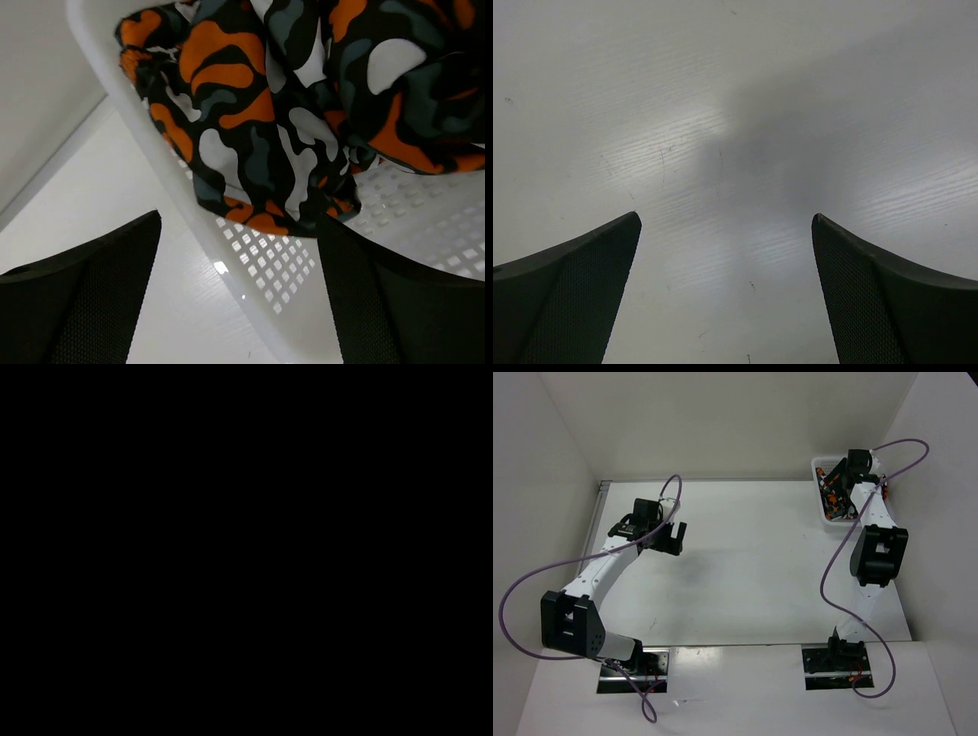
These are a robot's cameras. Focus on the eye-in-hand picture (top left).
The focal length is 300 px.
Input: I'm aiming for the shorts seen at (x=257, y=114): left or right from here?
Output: Right
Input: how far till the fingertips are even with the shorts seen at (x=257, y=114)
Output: 4.7 cm
